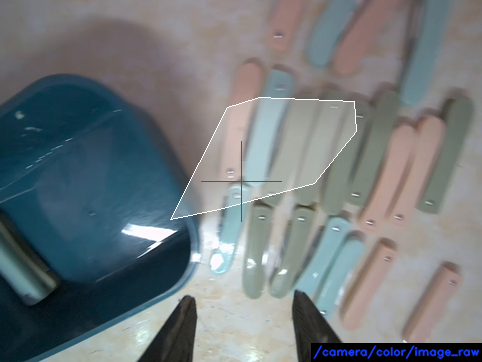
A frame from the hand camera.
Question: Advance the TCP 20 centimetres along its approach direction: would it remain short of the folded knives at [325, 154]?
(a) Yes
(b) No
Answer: b

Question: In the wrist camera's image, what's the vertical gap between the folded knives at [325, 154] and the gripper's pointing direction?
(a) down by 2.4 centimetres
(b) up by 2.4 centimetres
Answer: b

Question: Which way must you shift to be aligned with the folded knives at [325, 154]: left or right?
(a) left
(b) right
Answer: b

